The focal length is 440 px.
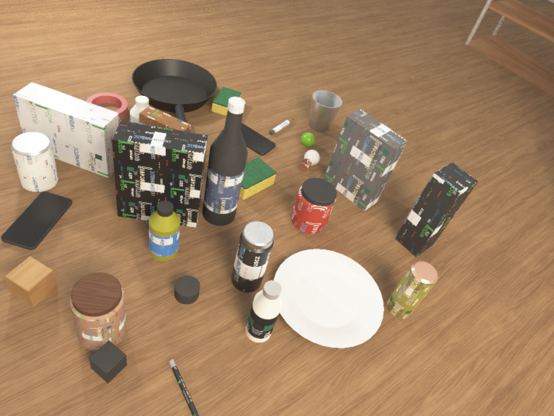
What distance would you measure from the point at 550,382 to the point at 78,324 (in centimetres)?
88.9

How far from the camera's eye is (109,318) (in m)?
0.685

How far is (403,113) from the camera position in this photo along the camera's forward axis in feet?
4.935

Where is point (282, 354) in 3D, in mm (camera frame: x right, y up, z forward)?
(9, -267, 813)

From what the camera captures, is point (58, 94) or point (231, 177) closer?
point (231, 177)

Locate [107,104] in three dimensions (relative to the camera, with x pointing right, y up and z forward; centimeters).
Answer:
(-46.3, 28.3, 121.5)

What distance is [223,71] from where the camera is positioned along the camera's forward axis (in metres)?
1.456

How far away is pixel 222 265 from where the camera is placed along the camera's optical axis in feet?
3.023

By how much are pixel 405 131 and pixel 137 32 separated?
96.4 cm

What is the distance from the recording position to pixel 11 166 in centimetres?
99.1

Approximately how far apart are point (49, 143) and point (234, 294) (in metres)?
0.489

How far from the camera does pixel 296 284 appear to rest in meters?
0.922

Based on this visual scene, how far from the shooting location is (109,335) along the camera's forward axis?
0.720m

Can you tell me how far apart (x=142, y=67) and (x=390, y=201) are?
2.663 feet

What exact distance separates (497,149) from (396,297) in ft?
2.746

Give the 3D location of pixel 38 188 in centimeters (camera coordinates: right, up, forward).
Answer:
(-50.7, 4.1, 94.5)

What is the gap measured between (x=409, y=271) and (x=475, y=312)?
0.239 m

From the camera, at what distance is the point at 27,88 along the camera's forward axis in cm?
96.3

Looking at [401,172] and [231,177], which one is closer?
[231,177]

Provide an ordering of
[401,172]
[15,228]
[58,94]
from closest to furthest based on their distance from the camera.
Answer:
[15,228], [58,94], [401,172]

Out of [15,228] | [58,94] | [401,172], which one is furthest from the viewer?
[401,172]

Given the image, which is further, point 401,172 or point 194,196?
point 401,172

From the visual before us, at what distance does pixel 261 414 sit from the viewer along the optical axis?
732mm
